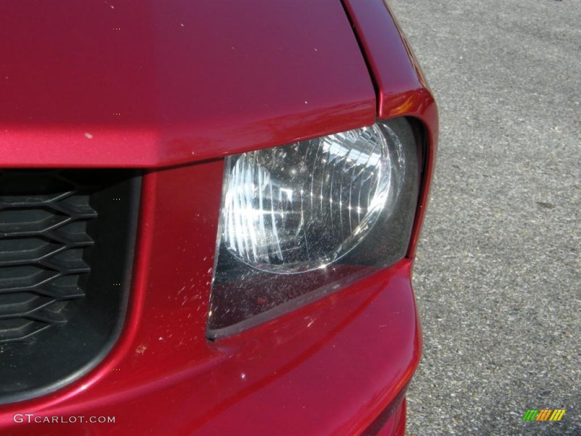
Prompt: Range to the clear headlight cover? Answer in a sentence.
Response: The distance between the lens and the clear headlight cover is 4.5 ft.

